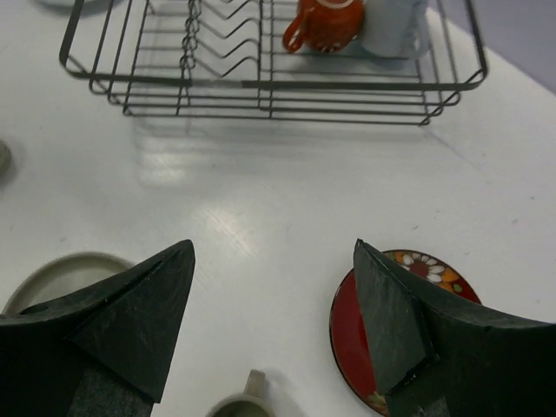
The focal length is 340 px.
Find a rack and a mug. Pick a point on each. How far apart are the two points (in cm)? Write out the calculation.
Rack: pixel (165, 58), depth ≈ 45.1 cm
Mug: pixel (325, 25), depth ≈ 39.9 cm
Difference in the image plane ≈ 20.7 cm
Depth difference = 45.1 - 39.9 = 5.2 cm
Distance = √(difference in the image plane² + depth difference²) = √(20.7² + 5.2²) = 21.3 cm
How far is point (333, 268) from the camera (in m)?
0.366
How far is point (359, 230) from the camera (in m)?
0.382
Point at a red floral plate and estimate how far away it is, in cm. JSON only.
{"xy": [348, 339], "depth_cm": 33.2}
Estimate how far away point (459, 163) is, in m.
0.419
